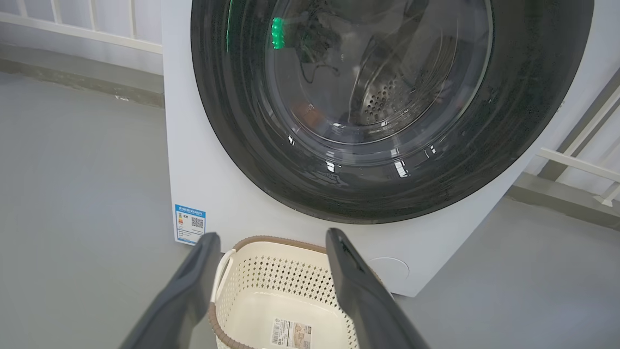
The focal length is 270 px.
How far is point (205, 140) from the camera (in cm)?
46.3
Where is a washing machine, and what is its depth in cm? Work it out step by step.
Position in the image: (359, 110)
Edges: (168, 148), (539, 148)
Apparent span = 539 - 168 = 371 px
Actual span: about 60.5 cm
Distance from the camera = focal length * actual span / apparent span = 270 * 60.5 / 371 = 44.0 cm
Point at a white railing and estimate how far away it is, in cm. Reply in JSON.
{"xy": [144, 44], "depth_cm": 113.3}
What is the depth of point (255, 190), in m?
0.506
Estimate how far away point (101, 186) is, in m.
0.751
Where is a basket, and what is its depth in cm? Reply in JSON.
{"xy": [287, 342], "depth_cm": 50.8}
